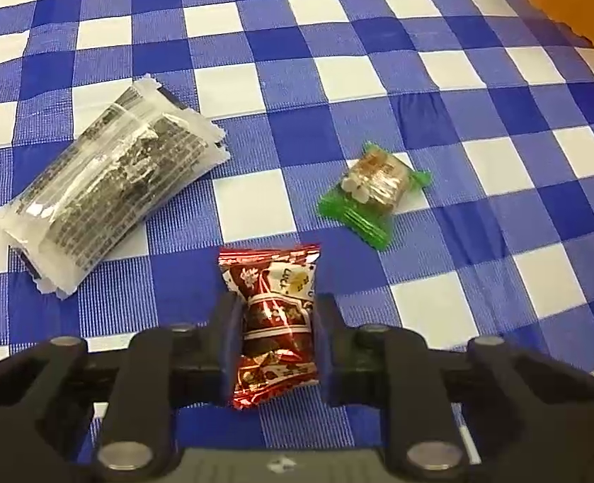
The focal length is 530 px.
What's the camera depth reading for the surface at (50, 321)? [inches] Leave out the unit.

6.7

Tell me how far into the scene the surface at (16, 206) sits, measured from the camera. [inches] Leave out the unit.

6.7

Need depth of the surface at (224, 206) from the camera. [inches] Leave out the unit.

7.8

Which is farther away in this picture, the surface at (300, 426) or the surface at (379, 71)?

surface at (379, 71)

How far is the surface at (421, 72) from me, looking through this camera? [inches] Leave out the unit.

9.5

